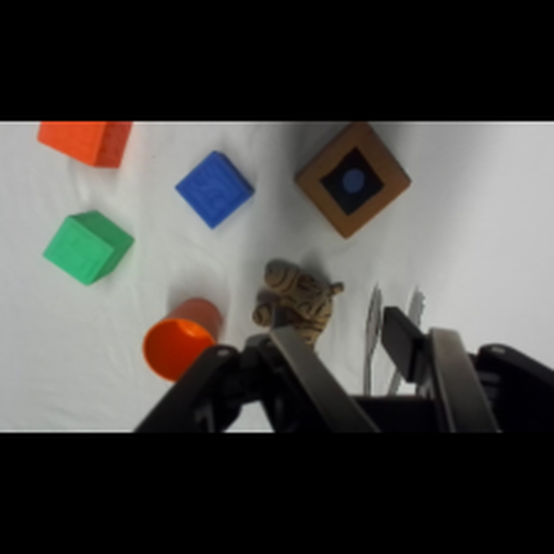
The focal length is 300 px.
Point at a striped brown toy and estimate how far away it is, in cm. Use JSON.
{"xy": [307, 300], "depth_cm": 32.4}
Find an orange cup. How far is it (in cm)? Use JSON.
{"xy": [176, 342], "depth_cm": 38.2}
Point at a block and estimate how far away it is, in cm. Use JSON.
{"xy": [352, 179], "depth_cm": 31.3}
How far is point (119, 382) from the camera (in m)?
0.43
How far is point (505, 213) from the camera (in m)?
0.36
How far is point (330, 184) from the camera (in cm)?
31.5
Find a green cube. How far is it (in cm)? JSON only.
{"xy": [90, 246], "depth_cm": 32.2}
